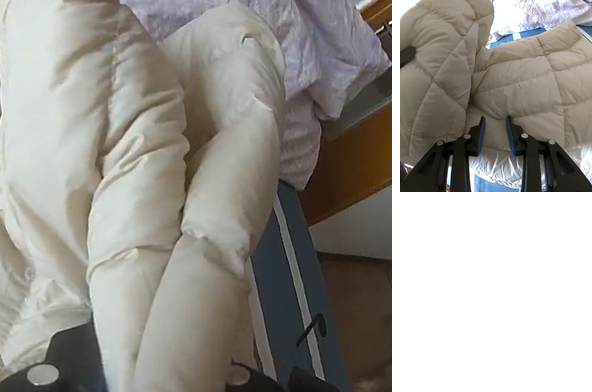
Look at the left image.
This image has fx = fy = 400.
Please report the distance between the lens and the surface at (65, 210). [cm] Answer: around 10.0 cm
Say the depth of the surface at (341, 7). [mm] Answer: around 484 mm
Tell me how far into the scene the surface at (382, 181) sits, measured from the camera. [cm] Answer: around 154.5 cm
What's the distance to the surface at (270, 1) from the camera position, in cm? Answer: around 39.0 cm
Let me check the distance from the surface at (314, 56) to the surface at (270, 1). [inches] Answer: around 4.3 in
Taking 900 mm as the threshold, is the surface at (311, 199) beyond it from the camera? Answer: yes
